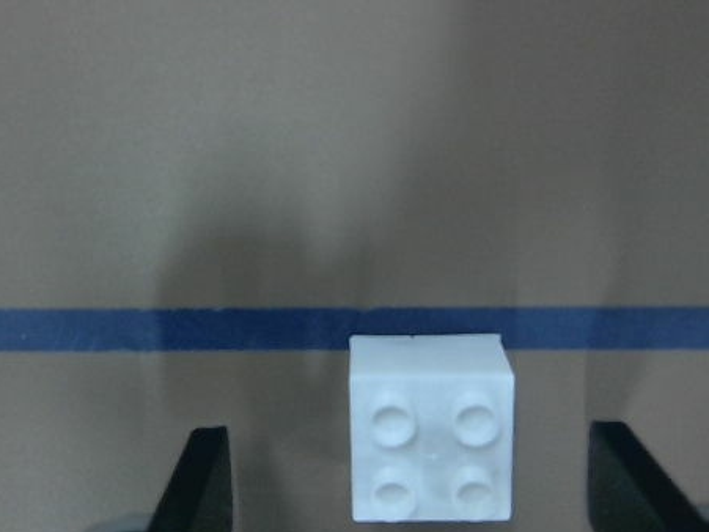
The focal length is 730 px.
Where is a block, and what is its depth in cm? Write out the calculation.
Pixel: (433, 397)
Endpoints: (430, 336), (433, 520)
Size in the image = √((433 − 430)² + (520 − 336)²) = 184 px
Physical size ≈ 3.6 cm
Distance from the camera = focal length × physical size ÷ size in the image = 730 × 3.6 ÷ 184 = 14.3 cm
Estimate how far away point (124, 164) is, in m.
0.154
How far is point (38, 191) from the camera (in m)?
0.155
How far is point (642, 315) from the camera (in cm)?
15.7
